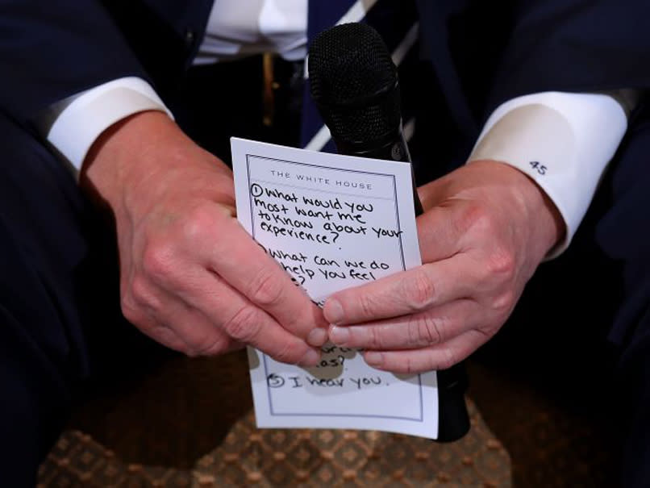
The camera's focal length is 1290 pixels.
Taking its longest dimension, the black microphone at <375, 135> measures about 0.215 meters.
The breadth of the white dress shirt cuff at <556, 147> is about 0.080 meters.
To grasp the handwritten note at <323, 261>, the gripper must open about 0.104 meters.
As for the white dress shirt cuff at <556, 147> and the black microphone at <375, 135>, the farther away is the white dress shirt cuff.
